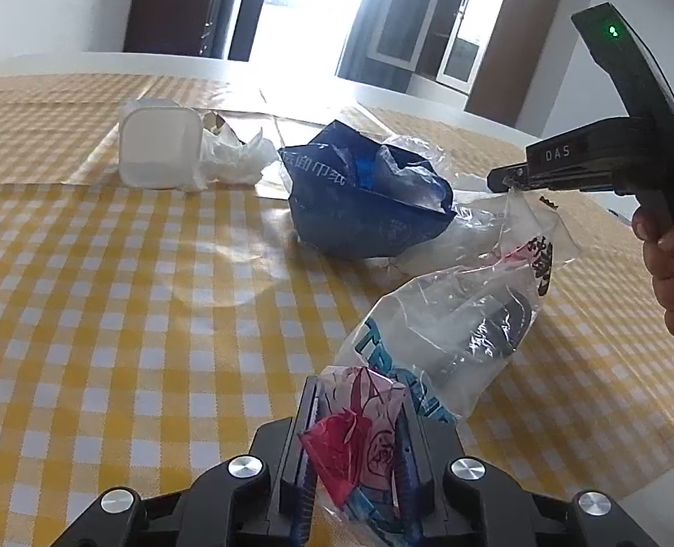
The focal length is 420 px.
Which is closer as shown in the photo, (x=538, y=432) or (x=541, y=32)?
(x=538, y=432)

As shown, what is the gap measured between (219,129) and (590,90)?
2614mm

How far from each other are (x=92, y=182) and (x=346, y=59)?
10.875ft

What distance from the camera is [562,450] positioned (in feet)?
0.556

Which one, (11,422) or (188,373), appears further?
(188,373)

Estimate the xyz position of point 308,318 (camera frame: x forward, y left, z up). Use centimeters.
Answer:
(21.1, 1.5, -2.2)

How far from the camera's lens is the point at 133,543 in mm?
58

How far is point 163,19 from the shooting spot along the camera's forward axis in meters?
1.860

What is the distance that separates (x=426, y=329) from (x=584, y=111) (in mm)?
2734

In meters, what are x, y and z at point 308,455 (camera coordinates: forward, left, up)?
(0.090, 0.007, -0.042)

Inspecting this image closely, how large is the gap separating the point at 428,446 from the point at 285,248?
0.187m

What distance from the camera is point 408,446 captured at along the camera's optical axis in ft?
0.290

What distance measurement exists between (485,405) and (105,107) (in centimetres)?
52.1

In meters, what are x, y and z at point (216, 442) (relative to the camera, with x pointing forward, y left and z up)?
(0.139, 0.044, -0.061)

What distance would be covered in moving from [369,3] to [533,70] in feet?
4.732

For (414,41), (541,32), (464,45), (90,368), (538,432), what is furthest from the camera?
(414,41)

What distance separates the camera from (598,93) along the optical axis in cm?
209.8

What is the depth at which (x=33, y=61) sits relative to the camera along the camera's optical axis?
0.701 metres

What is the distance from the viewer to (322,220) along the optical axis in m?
0.246

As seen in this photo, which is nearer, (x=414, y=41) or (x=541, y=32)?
(x=541, y=32)

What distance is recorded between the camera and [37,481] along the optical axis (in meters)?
0.101

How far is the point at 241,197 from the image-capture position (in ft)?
1.000

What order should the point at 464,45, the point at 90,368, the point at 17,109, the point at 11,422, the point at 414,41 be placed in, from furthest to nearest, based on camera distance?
the point at 414,41 > the point at 464,45 > the point at 17,109 > the point at 90,368 > the point at 11,422
